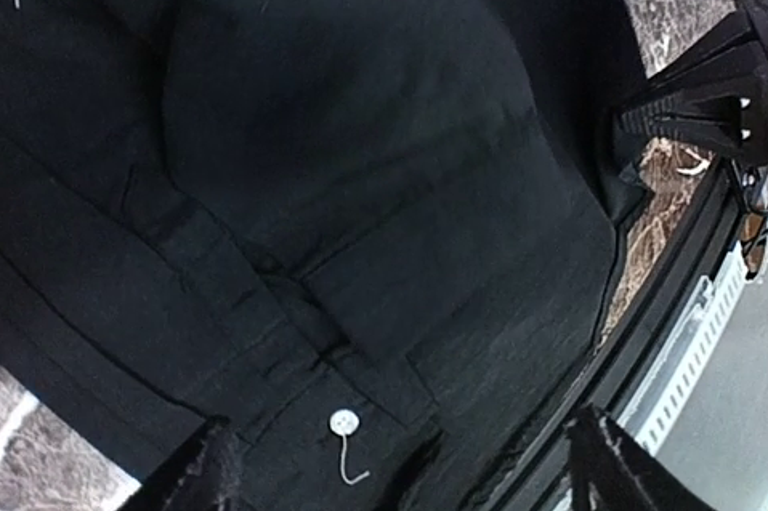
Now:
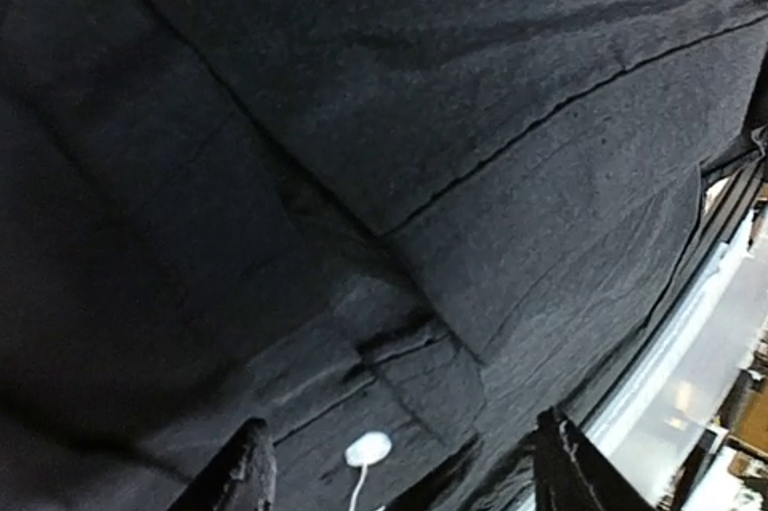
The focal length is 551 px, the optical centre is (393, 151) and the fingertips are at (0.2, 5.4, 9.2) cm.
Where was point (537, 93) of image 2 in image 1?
[377, 204]
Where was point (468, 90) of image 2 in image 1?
[333, 207]
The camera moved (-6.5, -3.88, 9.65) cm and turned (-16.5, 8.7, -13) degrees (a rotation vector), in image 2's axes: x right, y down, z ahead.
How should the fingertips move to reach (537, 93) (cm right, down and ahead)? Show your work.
Same point in image 1: (377, 204)
Lens distortion: small
With the camera's turn undone = (377, 204) rotated by (16.5, -8.7, 13) degrees = (298, 29)
Parallax in x = 298 - 537 = -239 px
Pixels from centre = 298 - 393 = -95 px
Depth = (focal length * move right - pixels from centre * move ahead) / parallax = (551 * (-6.5) - (-95) * 9.65) / (-239) = (-3581.5 - (-916.75)) / (-239) = -2664.75 / (-239) = 11.1 cm
Right of the camera = (x - centre x) * depth / focal length = (537 - 393) * 11.1 / 551 = 2.9 cm
Down from the camera = (y - centre y) * depth / focal length = (93 - 151) * 11.1 / 551 = -1.2 cm
From the fingertips = (right, down, depth) - fingertips = (2.9, -1.2, 11.1) - (0.2, 5.4, 9.2) = (2.7, -6.6, 1.9) cm
Is that point where the fingertips would close? no
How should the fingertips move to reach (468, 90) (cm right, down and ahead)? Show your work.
Same point in image 1: (333, 207)
Lens distortion: small
With the camera's turn undone = (333, 207) rotated by (16.5, -8.7, 13) degrees = (252, 22)
Parallax in x = 252 - 468 = -216 px
Pixels from centre = 252 - 393 = -141 px
Depth = (focal length * move right - pixels from centre * move ahead) / parallax = (551 * (-6.5) - (-141) * 9.65) / (-216) = (-3581.5 - (-1360.65)) / (-216) = -2220.85 / (-216) = 10.3 cm
Right of the camera = (x - centre x) * depth / focal length = (468 - 393) * 10.3 / 551 = 1.4 cm
Down from the camera = (y - centre y) * depth / focal length = (90 - 151) * 10.3 / 551 = -1.1 cm
From the fingertips = (right, down, depth) - fingertips = (1.4, -1.1, 10.3) - (0.2, 5.4, 9.2) = (1.2, -6.5, 1.1) cm
Is that point where the fingertips would close? no
